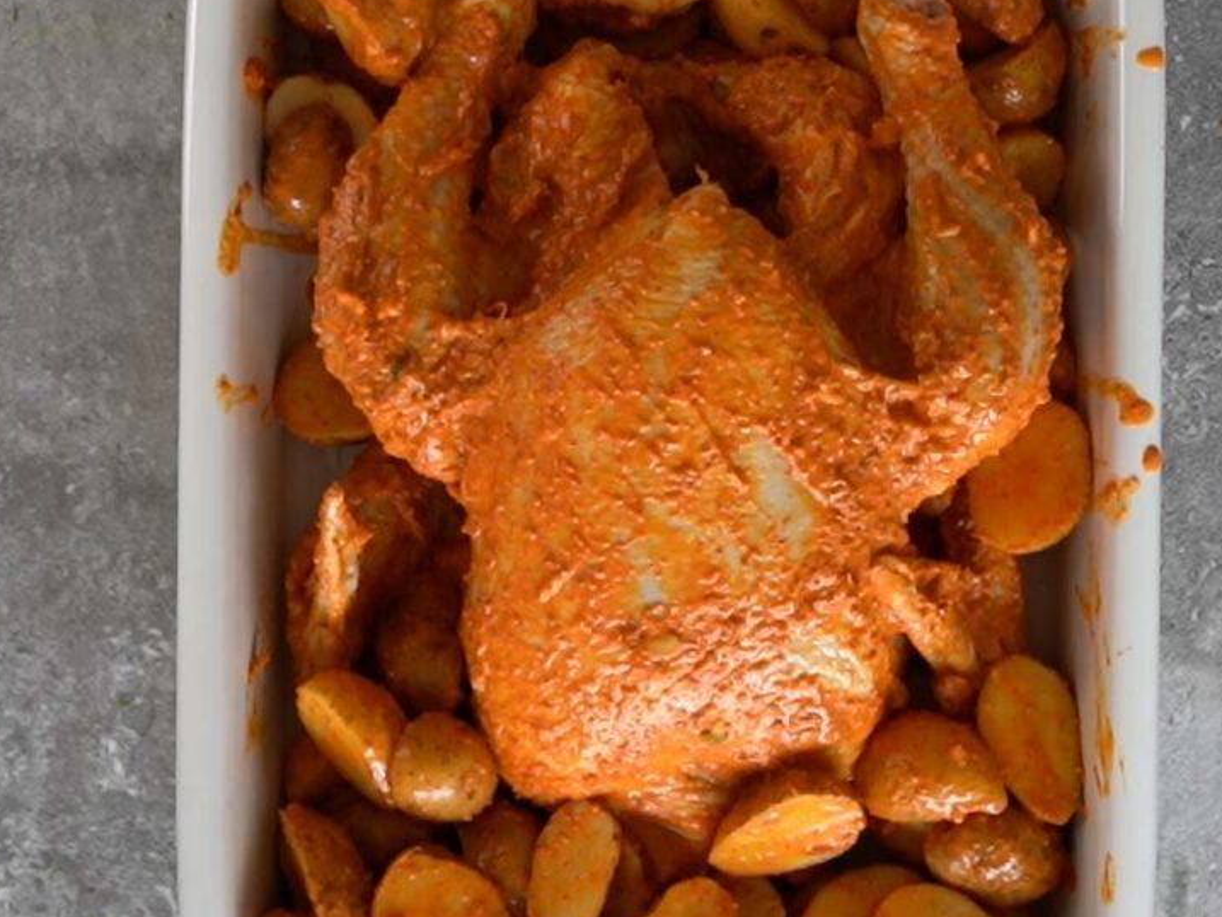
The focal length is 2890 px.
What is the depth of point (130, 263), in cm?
81.8
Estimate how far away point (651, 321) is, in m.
0.686
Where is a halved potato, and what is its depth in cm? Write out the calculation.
Location: (1033, 735)
Endpoints: (1009, 657), (1062, 824)
Size in the image = sqrt((1062 - 1009)^2 + (824 - 657)^2) = 175 px
True size: about 4.4 cm
Depth = focal length * true size / size in the image = 2890 * 4.4 / 175 = 72.7 cm
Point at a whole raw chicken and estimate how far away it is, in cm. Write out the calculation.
Location: (685, 382)
Endpoints: (665, 69), (685, 829)
Size in the image = sqrt((685 - 665)^2 + (829 - 69)^2) = 760 px
True size: about 18.6 cm
Depth = focal length * true size / size in the image = 2890 * 18.6 / 760 = 70.7 cm
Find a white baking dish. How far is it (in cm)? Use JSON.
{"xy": [259, 484], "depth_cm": 73.4}
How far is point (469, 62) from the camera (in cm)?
71.7
